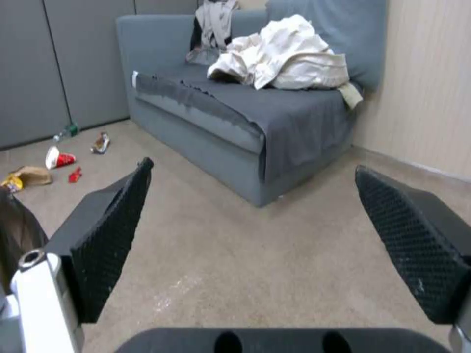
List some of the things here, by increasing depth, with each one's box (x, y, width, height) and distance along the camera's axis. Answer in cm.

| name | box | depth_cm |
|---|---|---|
| dark gray blanket | [136, 65, 219, 118] | 84.7 |
| blue-gray sofa | [117, 10, 239, 197] | 92.8 |
| white clothing | [208, 15, 155, 93] | 99.1 |
| brown paper bag | [1, 166, 51, 26] | 104.3 |
| blue-gray cushion | [267, 0, 120, 90] | 106.8 |
| red crumpled wrapper | [69, 167, 13, 16] | 111.9 |
| red paper cup | [45, 146, 31, 24] | 119.8 |
| green plastic bottle | [53, 123, 26, 20] | 154.8 |
| gray clothing | [186, 0, 53, 65] | 162.1 |

